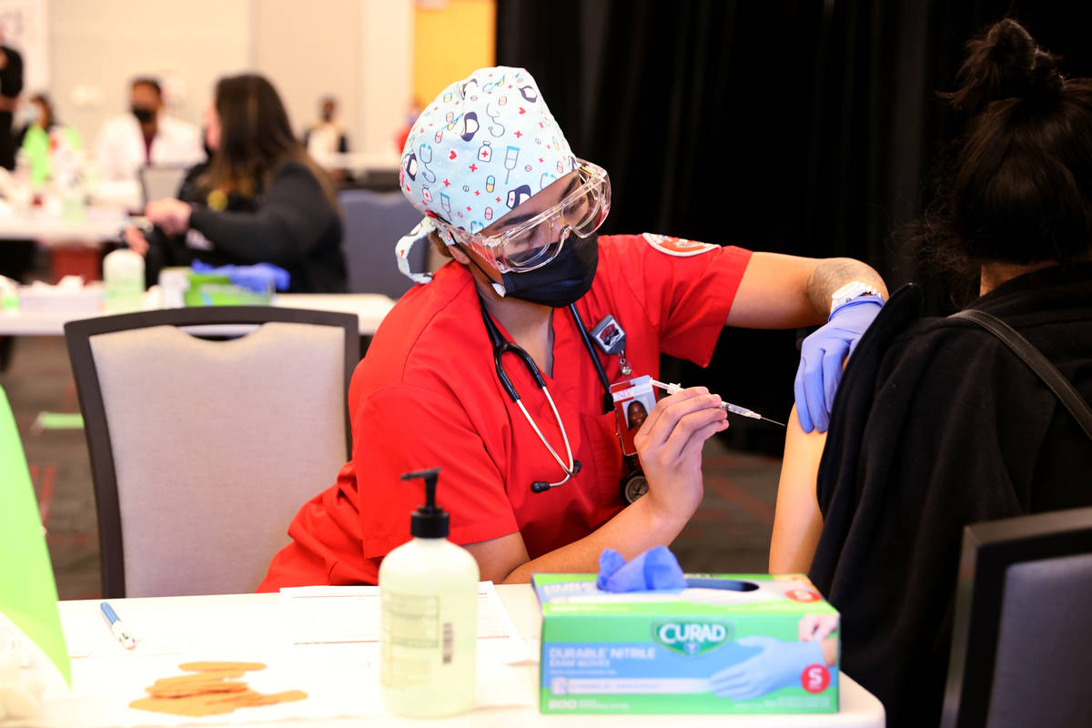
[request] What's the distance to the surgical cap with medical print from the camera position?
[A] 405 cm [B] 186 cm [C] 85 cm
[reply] [B] 186 cm
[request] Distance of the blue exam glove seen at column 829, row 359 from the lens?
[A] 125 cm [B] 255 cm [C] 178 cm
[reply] [C] 178 cm
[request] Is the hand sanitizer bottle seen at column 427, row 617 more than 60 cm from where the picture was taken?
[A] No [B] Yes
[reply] [B] Yes
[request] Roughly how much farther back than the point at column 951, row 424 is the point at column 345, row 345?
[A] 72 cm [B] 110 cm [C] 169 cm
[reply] [A] 72 cm
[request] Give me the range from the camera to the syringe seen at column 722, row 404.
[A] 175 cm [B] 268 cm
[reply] [A] 175 cm
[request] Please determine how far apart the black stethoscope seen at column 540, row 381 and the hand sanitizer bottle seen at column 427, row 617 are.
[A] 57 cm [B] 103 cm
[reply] [A] 57 cm
